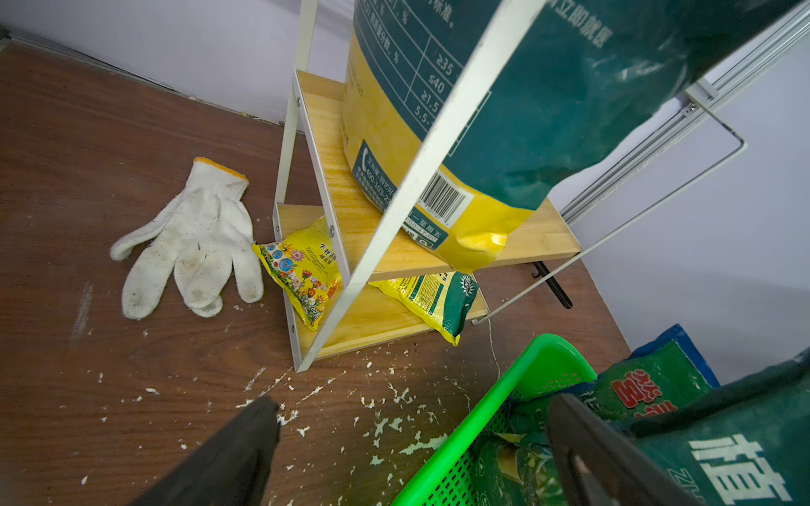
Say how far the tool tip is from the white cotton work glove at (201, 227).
~0.348 m.
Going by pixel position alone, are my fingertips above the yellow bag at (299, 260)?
No.
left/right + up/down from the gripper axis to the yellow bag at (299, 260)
Left: 0.122 m and down: 0.066 m.
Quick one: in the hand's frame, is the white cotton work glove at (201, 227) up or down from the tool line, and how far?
Down: 0.040 m.
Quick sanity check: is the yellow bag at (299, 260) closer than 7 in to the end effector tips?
No.
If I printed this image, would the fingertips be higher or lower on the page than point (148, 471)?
Higher.
